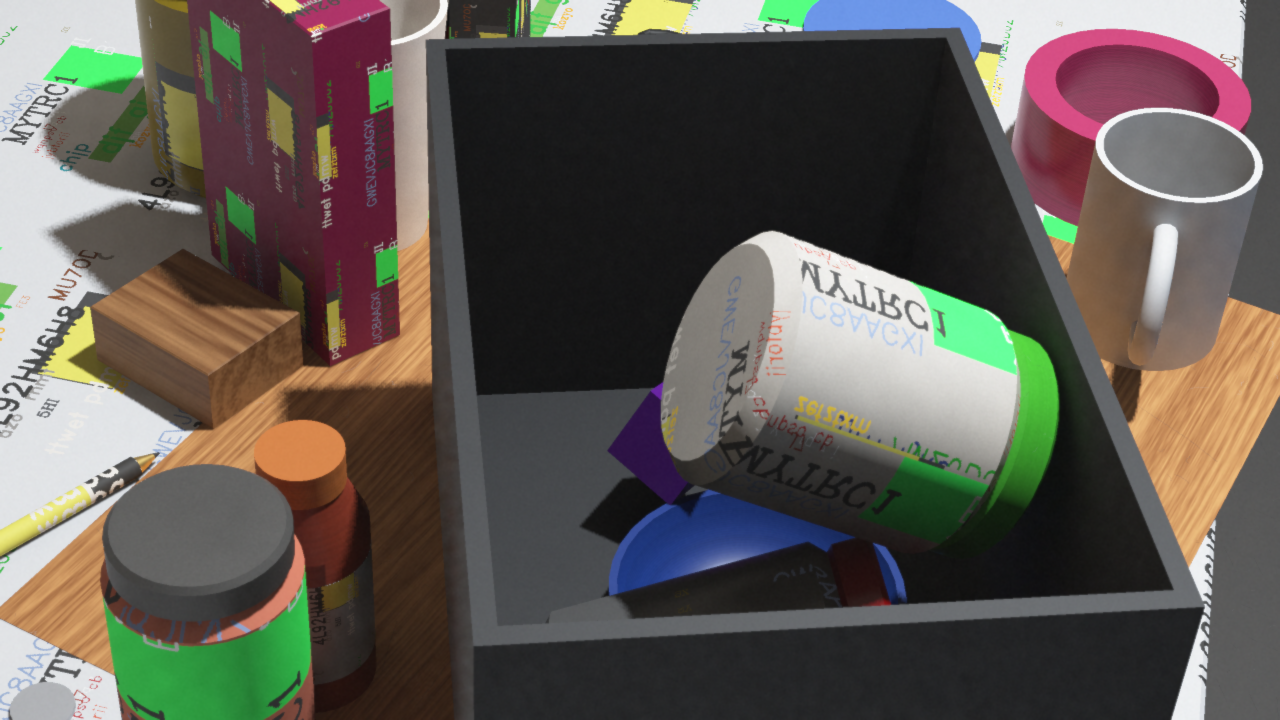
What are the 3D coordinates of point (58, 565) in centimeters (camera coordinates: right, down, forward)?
(-21.8, 7.7, 83.8)

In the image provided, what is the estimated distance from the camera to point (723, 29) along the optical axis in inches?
45.41

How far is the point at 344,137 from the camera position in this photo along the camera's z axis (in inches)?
34.15

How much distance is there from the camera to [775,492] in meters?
0.679

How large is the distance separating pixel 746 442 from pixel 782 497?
29 mm

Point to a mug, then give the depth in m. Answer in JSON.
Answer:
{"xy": [1160, 243], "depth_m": 0.895}

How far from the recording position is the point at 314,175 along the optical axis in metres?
0.873

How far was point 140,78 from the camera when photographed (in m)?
1.094

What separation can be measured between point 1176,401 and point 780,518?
20.2 centimetres

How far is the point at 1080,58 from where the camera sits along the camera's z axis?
3.496 feet

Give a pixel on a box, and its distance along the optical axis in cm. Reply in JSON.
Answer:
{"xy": [303, 159], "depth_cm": 87.5}

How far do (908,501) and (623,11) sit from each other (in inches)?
21.18

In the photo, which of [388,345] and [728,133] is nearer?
[728,133]

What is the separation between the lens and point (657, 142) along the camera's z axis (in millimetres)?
848

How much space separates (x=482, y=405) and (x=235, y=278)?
0.117 m

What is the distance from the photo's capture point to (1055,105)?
3.361 feet

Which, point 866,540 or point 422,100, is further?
point 422,100

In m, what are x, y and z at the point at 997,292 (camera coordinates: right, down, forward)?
(0.125, -0.024, 0.777)

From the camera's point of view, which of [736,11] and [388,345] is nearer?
[388,345]
